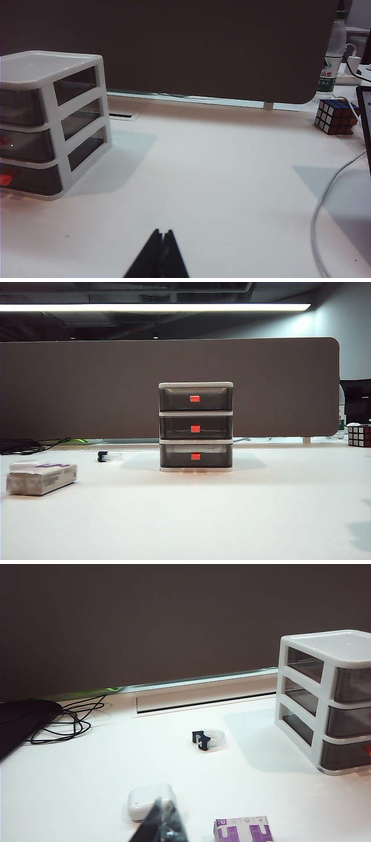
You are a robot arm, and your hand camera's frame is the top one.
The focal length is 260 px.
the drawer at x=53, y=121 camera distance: 319 mm
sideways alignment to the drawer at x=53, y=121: Left: 159 mm
